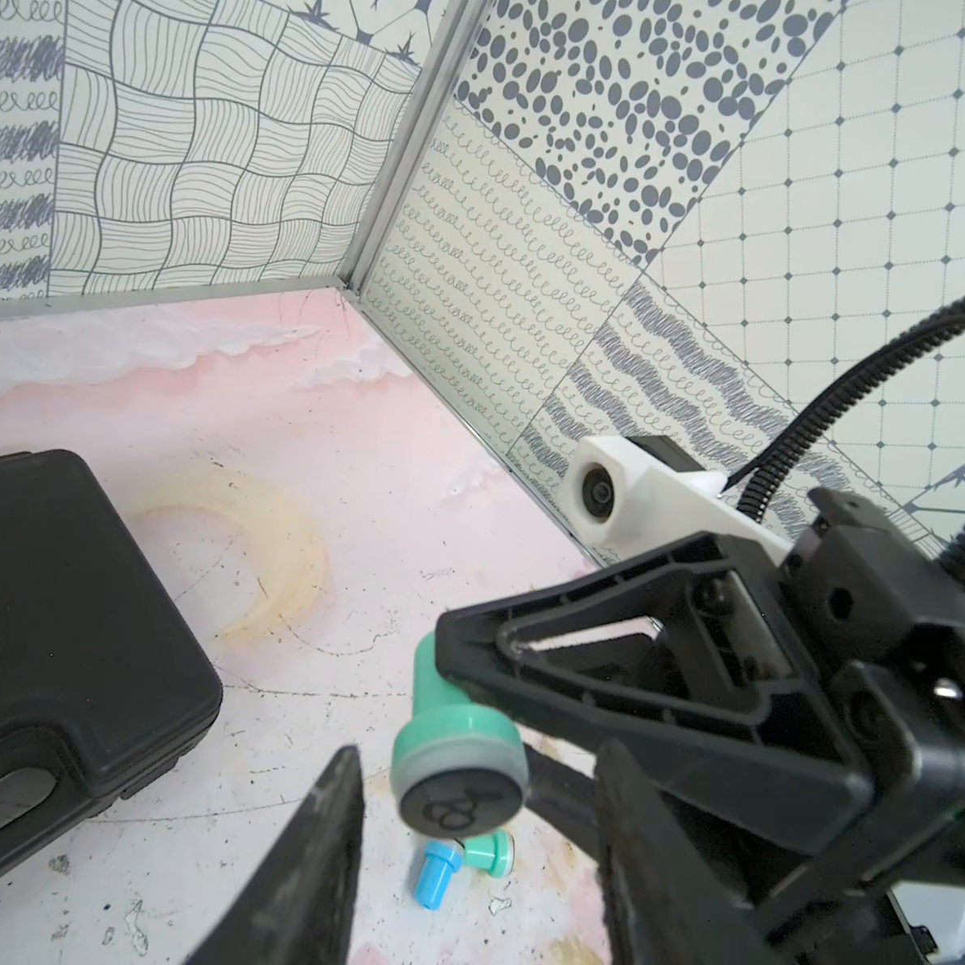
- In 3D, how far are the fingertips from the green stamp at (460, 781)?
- 0.7 cm.
